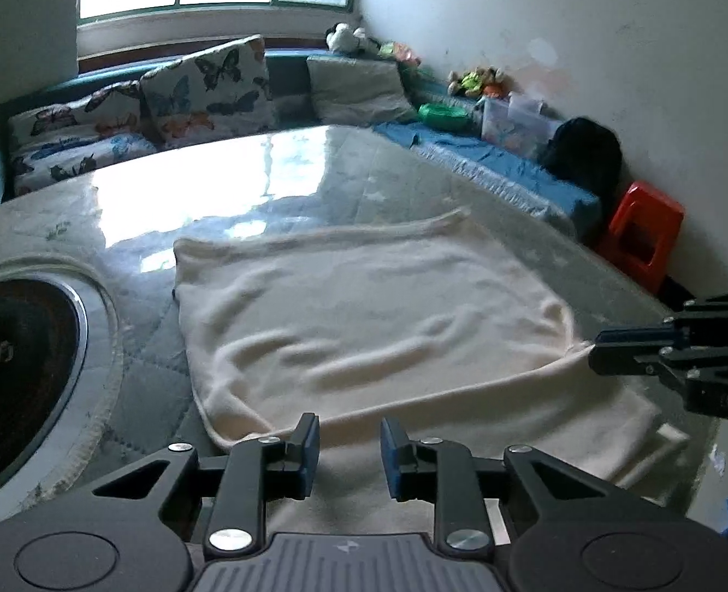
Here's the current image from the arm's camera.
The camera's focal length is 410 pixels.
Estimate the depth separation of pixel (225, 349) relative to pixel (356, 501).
The difference in camera distance, pixel (225, 349) minus pixel (356, 501), is 7.4 centimeters.
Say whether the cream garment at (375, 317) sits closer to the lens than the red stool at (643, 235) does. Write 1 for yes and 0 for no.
1
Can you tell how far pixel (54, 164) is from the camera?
The distance between the lens and pixel (54, 164) is 112.7 centimeters.
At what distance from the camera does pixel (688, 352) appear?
The camera sees pixel (688, 352) at a depth of 15.4 centimeters.
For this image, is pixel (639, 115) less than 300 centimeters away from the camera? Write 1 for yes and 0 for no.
1
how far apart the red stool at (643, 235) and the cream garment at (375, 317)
A straight line from the red stool at (643, 235) to the cream garment at (375, 317) would be 173.6 centimeters long.
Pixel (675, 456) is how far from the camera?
From the viewpoint of this photo, pixel (675, 456) is 19.9 centimeters away.
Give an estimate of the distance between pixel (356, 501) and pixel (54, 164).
The real-world distance between pixel (356, 501) and pixel (54, 164) is approximately 161.3 centimeters.
